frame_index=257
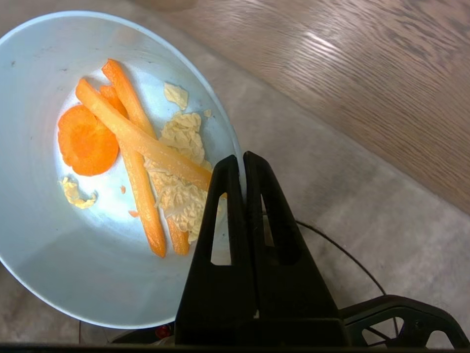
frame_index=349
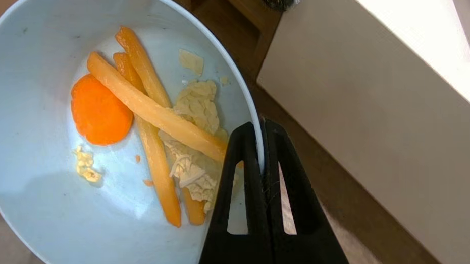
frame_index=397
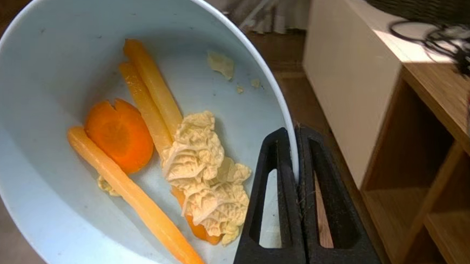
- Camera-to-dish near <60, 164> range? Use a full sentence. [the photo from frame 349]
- The range from the camera to the dish near <60, 164> is 0.152 m.
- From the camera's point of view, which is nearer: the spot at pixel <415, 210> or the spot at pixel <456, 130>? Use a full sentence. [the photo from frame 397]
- Between the spot at pixel <415, 210> and the spot at pixel <456, 130>, the lens is nearest to the spot at pixel <456, 130>.
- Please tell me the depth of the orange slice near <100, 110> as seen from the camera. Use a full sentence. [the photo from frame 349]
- From the lens, the orange slice near <100, 110> is about 0.154 m away.
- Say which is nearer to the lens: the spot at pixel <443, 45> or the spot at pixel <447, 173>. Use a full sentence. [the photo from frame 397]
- Between the spot at pixel <447, 173> and the spot at pixel <443, 45>, the nearer to the camera turns out to be the spot at pixel <447, 173>.
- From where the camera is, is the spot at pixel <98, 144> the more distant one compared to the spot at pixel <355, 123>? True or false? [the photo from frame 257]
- False
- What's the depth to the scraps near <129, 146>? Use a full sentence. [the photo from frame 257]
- The estimated depth of the scraps near <129, 146> from the camera is 0.141 m.
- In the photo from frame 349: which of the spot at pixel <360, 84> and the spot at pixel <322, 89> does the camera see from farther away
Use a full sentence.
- Measured from the camera, the farther of the spot at pixel <360, 84> and the spot at pixel <322, 89> is the spot at pixel <322, 89>.
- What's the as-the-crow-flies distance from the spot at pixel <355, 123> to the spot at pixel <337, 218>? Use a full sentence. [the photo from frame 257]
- Measured point to point, the spot at pixel <355, 123> and the spot at pixel <337, 218> are 0.230 m apart.
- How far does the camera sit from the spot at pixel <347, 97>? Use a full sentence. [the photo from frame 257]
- The spot at pixel <347, 97> sits 0.740 m from the camera.
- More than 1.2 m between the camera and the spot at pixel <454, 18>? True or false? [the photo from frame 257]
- False
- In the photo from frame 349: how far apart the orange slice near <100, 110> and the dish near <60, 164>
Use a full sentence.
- The distance separating the orange slice near <100, 110> and the dish near <60, 164> is roughly 0.031 m.
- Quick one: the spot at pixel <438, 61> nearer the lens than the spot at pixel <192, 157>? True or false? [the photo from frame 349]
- False
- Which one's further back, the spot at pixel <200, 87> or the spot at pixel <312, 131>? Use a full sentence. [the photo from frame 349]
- Depth comparison of the spot at pixel <200, 87> and the spot at pixel <312, 131>: the farther is the spot at pixel <312, 131>.
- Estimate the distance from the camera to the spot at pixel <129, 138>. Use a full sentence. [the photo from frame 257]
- The depth at the spot at pixel <129, 138> is 0.139 m.
